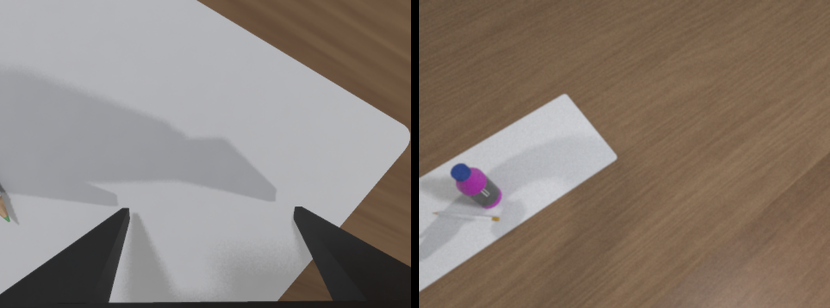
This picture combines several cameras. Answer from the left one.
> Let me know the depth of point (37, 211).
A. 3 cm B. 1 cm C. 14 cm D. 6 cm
C
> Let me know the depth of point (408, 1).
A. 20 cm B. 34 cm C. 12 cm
C
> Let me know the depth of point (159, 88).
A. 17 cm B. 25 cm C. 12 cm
C
